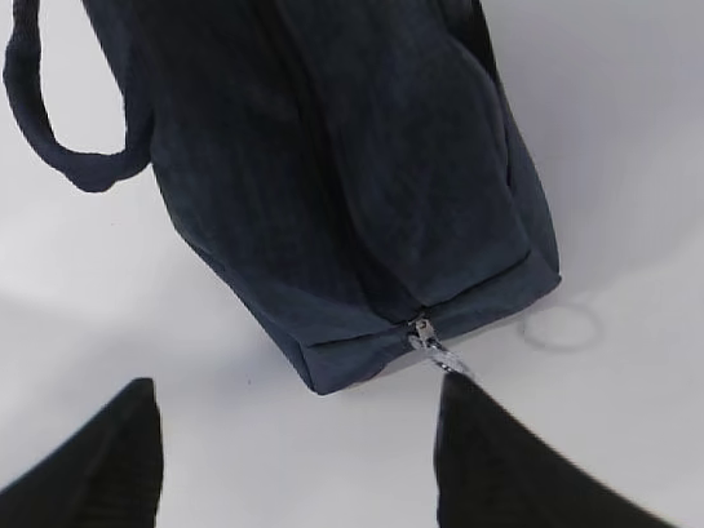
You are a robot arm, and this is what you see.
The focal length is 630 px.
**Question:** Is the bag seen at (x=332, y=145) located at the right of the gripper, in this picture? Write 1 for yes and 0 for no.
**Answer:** 1

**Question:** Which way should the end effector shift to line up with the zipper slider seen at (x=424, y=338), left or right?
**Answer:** Right.

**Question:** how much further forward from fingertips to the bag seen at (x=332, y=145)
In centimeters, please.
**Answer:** 7.9 cm.

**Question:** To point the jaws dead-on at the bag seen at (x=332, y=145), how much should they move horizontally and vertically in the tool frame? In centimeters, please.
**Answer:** 1.2 cm to the right, then 3.6 cm up.

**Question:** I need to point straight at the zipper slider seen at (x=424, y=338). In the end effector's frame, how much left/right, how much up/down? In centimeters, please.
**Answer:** 5.5 cm to the right, then 5.3 cm down.

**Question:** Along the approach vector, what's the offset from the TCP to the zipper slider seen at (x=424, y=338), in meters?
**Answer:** 0.125 m.

